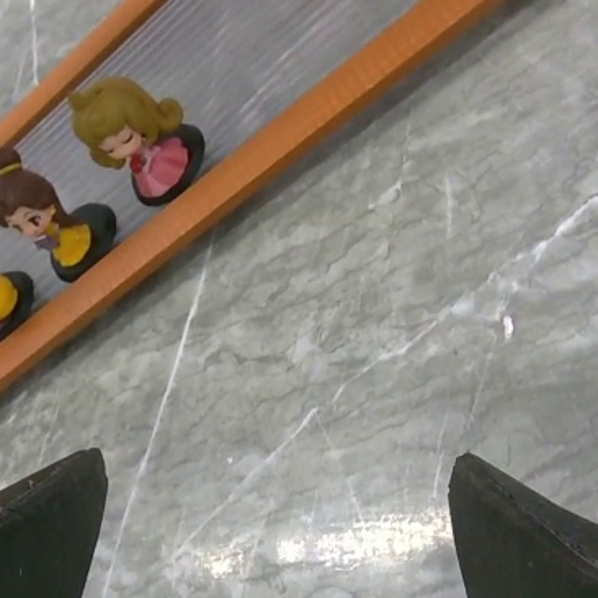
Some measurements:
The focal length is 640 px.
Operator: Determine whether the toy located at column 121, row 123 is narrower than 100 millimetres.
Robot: yes
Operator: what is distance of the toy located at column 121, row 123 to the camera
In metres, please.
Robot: 0.283
